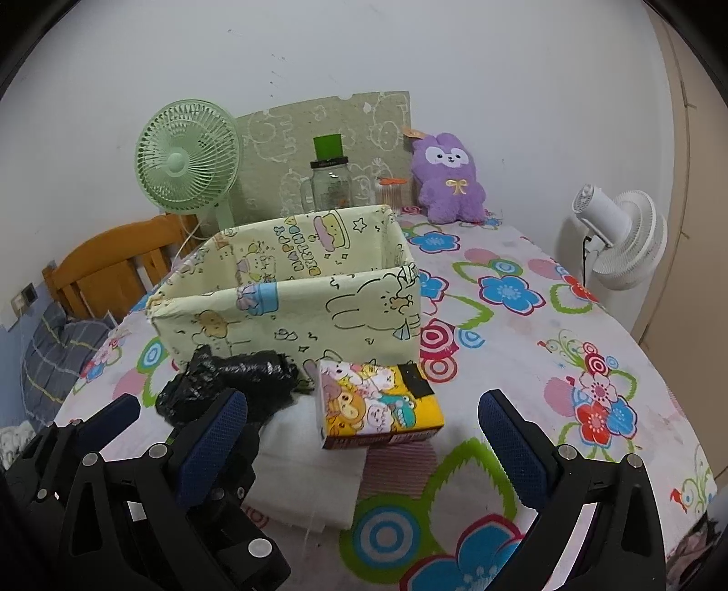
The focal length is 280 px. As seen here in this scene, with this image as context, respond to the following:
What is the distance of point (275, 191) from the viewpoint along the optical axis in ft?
1.945

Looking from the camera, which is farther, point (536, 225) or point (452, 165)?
point (536, 225)

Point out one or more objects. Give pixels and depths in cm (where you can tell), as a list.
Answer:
- crumpled black plastic bag (227, 381)
- purple plush (448, 181): 46.6 cm
- yellow cartoon box (377, 404): 15.0 cm
- flowered tablecloth (523, 328): 23.9 cm
- white fan (624, 240)
- white soft pack (309, 468): 13.4 cm

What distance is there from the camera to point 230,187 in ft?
1.353

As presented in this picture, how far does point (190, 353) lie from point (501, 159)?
71.4cm

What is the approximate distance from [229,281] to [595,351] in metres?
0.382

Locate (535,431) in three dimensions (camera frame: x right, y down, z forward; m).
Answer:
(0.057, 0.039, 0.073)

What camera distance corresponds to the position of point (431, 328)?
25.6 centimetres

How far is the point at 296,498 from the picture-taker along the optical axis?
119 millimetres

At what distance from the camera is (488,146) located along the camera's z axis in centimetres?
53.1

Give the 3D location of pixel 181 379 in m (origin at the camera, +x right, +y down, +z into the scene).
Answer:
(-0.124, 0.047, 0.159)

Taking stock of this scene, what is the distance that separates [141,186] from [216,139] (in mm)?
181

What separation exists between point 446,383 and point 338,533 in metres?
0.131

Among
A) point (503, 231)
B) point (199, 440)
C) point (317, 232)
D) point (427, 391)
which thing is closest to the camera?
point (199, 440)

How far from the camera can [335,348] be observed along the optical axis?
0.182m

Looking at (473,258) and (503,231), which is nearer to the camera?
(473,258)

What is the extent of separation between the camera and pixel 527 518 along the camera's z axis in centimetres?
10.7

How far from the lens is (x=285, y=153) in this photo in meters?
0.543
